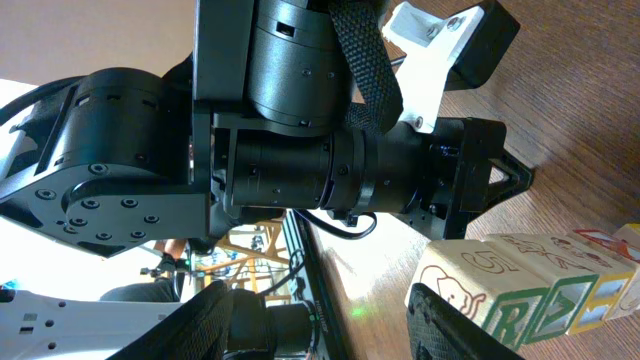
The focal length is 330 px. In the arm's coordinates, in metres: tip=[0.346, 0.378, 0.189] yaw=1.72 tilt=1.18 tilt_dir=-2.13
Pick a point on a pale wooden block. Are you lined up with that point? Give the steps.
Pale wooden block: at (478, 280)
Spot straight below the gripper: (615, 277)
Offset right in the image ≈ 0.018 m (measured parallel to the ground, though from here the point appears left of the landing spot)
Offset up in the image ≈ 0.004 m
Image right, in the arm's axes = (cos(yaw), sin(yaw)) = (cos(1.72), sin(1.72)) = (-0.149, 0.989)
Image up, in the arm's axes = (-sin(yaw), cos(yaw)) = (-0.989, -0.149)
Move = offset right × image right + offset up × image up = 0.018 × (-0.149, 0.989) + 0.004 × (-0.989, -0.149) = (-0.007, 0.017) m
Goal = tip + move = (0.346, 0.378) + (-0.007, 0.017) = (0.339, 0.395) m
Distance to move = √((-0.007)² + 0.017²) = 0.018 m
Lined up (within 0.02 m)? 0.018 < 0.02, so yes
